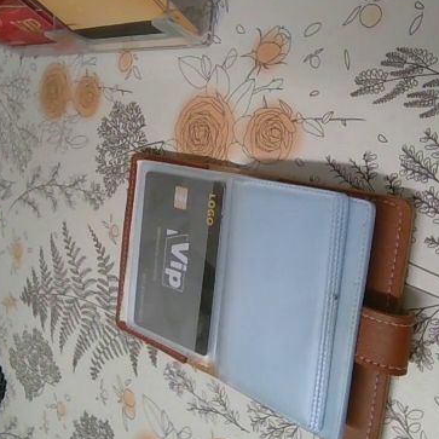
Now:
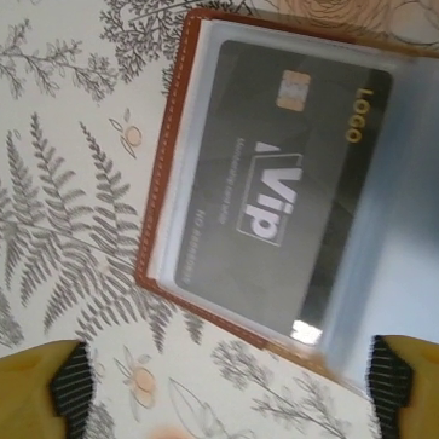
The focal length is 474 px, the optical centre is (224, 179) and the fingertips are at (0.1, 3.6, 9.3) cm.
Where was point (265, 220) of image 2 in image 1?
[175, 276]
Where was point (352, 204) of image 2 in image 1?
[214, 262]
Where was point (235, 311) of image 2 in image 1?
[166, 338]
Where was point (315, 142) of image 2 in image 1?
[193, 226]
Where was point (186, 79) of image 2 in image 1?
[133, 194]
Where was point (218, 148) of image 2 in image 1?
[149, 234]
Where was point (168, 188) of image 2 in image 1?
[127, 261]
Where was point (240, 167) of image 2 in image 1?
[160, 245]
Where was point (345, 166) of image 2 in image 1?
[208, 239]
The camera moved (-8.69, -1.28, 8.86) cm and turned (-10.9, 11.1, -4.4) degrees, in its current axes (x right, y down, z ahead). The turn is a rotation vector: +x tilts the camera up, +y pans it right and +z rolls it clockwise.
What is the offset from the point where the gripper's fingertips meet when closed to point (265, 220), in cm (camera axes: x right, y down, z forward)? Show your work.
Same point in image 1: (175, 276)
Lens distortion: small
With the camera's turn undone = (175, 276) rotated by (10.9, -11.1, 4.4) degrees = (77, 179)
Shift in x = 77 - 265 = -188 px
Pixels from centre = 77 - 224 = -147 px
Depth = (focal length · move right - pixels from centre · move ahead) / shift = (474 · (-8.69) - (-147) · 8.86) / (-188) = (-4119.06 - (-1302.42)) / (-188) = -2816.64 / (-188) = 15.0 cm
Right of the camera = (x - centre x) · depth / focal length = (265 - 224) · 15.0 / 474 = 1.3 cm
Down from the camera = (y - centre y) · depth / focal length = (220 - 179) · 15.0 / 474 = 1.3 cm
Offset = (right, down, depth) - fingertips = (1.3, 1.3, 15.0) - (0.1, 3.6, 9.3) = (1.2, -2.3, 5.7) cm
Would the fingertips close on that exact spot? no
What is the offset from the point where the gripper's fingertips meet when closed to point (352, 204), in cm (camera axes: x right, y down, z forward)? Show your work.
Same point in image 1: (214, 262)
Lens distortion: small
With the camera's turn undone = (214, 262) rotated by (10.9, -11.1, 4.4) degrees = (118, 167)
Shift in x = 118 - 352 = -234 px
Pixels from centre = 118 - 224 = -106 px
Depth = (focal length · move right - pixels from centre · move ahead) / shift = (474 · (-8.69) - (-106) · 8.86) / (-234) = (-4119.06 - (-939.16)) / (-234) = -3179.9 / (-234) = 13.6 cm
Right of the camera = (x - centre x) · depth / focal length = (352 - 224) · 13.6 / 474 = 3.7 cm
Down from the camera = (y - centre y) · depth / focal length = (204 - 179) · 13.6 / 474 = 0.7 cm
Offset = (right, down, depth) - fingertips = (3.7, 0.7, 13.6) - (0.1, 3.6, 9.3) = (3.6, -2.9, 4.3) cm
Would the fingertips close on that exact spot? no
